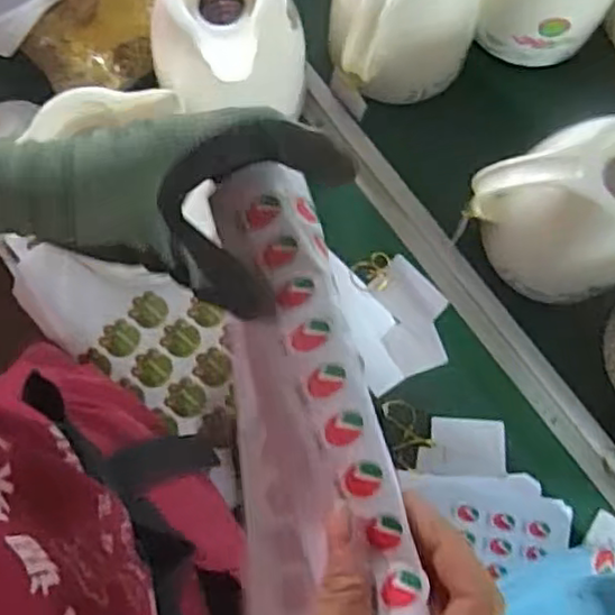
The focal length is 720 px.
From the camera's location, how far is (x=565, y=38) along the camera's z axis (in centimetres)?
70.2

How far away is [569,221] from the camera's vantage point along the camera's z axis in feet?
1.866

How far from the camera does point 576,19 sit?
680mm

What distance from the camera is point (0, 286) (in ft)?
2.378

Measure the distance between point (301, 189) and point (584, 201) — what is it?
0.908 feet

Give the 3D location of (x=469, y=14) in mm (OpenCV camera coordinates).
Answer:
(149, -270, 633)

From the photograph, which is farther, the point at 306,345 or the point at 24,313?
the point at 24,313

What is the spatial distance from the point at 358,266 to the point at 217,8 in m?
0.281

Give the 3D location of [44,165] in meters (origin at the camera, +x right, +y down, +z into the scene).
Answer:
(-0.120, -0.065, 0.324)

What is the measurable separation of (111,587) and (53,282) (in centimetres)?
42.9

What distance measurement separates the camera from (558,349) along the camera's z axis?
2.386ft

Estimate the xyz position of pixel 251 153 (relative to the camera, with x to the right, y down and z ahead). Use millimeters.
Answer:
(-27, -74, 339)

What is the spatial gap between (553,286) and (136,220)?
0.463 meters

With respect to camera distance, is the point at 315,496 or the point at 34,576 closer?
the point at 34,576

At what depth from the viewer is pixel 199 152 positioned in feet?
1.081

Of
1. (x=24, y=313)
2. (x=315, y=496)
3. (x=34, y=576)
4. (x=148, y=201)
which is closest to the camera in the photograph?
(x=34, y=576)

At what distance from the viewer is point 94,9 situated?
674 mm

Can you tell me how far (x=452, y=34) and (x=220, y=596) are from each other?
0.515 metres

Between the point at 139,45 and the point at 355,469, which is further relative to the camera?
the point at 139,45

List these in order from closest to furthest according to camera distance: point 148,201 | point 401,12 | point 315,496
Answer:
point 148,201 < point 315,496 < point 401,12

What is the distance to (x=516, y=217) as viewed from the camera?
2.009ft

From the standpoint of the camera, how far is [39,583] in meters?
0.290

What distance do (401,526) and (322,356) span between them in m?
0.078
